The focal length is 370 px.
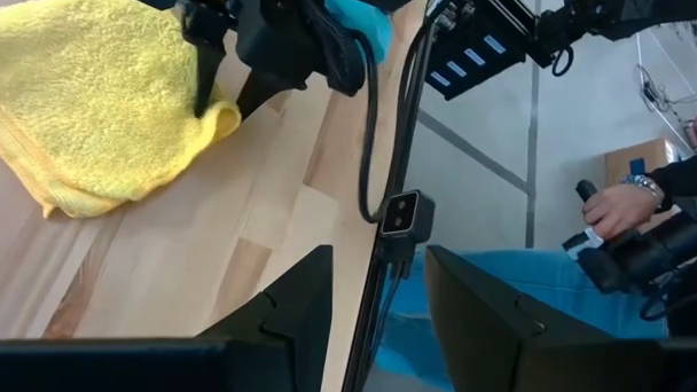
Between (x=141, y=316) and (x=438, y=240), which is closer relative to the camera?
(x=141, y=316)

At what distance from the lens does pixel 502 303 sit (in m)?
0.070

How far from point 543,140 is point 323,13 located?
2.348 m

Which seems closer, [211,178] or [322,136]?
[211,178]

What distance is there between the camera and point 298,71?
0.263m

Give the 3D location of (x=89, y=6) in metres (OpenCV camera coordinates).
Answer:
(-0.202, -0.148, 0.289)

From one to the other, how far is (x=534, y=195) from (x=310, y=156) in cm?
199.4

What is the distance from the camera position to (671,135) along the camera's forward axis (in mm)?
3549

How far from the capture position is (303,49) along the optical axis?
250 mm

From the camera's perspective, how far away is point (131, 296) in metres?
0.264

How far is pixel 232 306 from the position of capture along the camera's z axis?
300 mm

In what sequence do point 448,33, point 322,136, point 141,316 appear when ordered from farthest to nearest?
point 448,33 > point 322,136 > point 141,316

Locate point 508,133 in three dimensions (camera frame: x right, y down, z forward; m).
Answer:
(0.885, -0.346, 2.047)

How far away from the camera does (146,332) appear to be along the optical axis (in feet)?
0.866

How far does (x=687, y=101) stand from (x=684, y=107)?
0.142 m

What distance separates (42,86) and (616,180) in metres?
3.074

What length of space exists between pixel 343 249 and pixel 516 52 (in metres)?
0.516

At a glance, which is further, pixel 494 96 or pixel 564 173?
pixel 564 173

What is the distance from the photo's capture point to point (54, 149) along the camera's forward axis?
259 millimetres

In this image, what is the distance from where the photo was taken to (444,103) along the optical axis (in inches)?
70.47

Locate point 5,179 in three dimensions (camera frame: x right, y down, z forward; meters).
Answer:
(-0.224, -0.011, 0.241)

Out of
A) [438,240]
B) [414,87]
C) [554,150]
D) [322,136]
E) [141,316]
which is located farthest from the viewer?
[554,150]

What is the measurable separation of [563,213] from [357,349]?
2.221 meters
